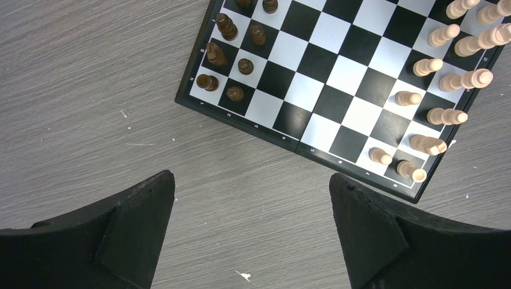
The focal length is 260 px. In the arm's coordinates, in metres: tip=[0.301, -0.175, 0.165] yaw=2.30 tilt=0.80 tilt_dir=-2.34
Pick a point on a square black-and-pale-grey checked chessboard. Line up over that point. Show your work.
Square black-and-pale-grey checked chessboard: pixel (337, 55)
Spot straight below the gripper: (263, 151)
Offset right in the picture ~ 0.076 m
Offset up in the picture ~ 0.100 m
Picture right, in the arm's axes = (cos(yaw), sin(yaw)) = (cos(2.30), sin(2.30)) = (-0.666, 0.746)
Picture up, in the arm's axes = (-sin(yaw), cos(yaw)) = (-0.746, -0.666)
Move = offset right * picture right + offset up * picture up = 0.076 * (-0.666, 0.746) + 0.100 * (-0.746, -0.666) = (-0.125, -0.010) m
Target = tip + move = (0.301, -0.175) + (-0.125, -0.010) = (0.176, -0.185) m
Length of the move = sqrt((-0.125)**2 + (-0.010)**2) = 0.125 m
Lined up to begin with (within 0.02 m)? 0.125 >= 0.02, so no
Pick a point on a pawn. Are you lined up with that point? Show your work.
Pawn: pixel (426, 66)
Spot straight below the gripper: (263, 151)
Offset right in the picture ~ 0.152 m
Offset up in the picture ~ 0.083 m
Picture right, in the arm's axes = (cos(yaw), sin(yaw)) = (cos(2.30), sin(2.30)) = (-0.666, 0.746)
Picture up, in the arm's axes = (-sin(yaw), cos(yaw)) = (-0.746, -0.666)
Move = offset right * picture right + offset up * picture up = 0.152 * (-0.666, 0.746) + 0.083 * (-0.746, -0.666) = (-0.163, 0.058) m
Target = tip + move = (0.301, -0.175) + (-0.163, 0.058) = (0.138, -0.117) m
Length of the move = sqrt((-0.163)**2 + 0.058**2) = 0.173 m
Lined up (within 0.02 m)? 0.173 >= 0.02, so no
